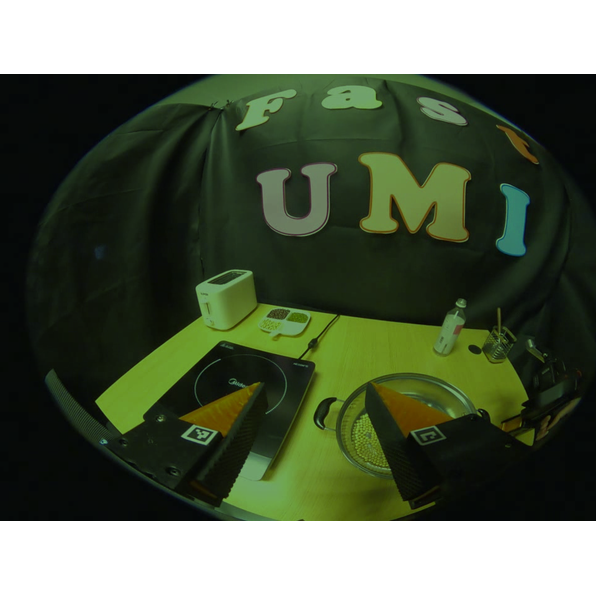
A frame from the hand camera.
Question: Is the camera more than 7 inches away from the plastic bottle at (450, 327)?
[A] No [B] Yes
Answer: [B] Yes

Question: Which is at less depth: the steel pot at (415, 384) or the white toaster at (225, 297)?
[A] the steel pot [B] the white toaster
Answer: [A] the steel pot

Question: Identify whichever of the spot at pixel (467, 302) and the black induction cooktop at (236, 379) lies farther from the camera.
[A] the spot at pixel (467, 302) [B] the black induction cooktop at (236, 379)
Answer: [A] the spot at pixel (467, 302)

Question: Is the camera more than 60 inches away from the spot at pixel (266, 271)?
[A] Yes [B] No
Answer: [B] No

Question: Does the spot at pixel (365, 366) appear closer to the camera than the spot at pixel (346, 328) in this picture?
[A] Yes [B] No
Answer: [A] Yes

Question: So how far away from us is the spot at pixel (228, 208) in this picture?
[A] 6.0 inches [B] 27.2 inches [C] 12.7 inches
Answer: [B] 27.2 inches

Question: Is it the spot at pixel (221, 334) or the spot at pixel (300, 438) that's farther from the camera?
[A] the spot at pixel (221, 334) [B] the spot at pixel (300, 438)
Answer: [A] the spot at pixel (221, 334)

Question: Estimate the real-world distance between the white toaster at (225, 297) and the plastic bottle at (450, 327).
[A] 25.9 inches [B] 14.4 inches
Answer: [A] 25.9 inches

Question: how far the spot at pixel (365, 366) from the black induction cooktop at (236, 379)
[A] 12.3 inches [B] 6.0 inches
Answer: [A] 12.3 inches

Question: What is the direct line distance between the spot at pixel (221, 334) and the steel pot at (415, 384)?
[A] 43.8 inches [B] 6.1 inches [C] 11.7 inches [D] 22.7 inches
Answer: [D] 22.7 inches

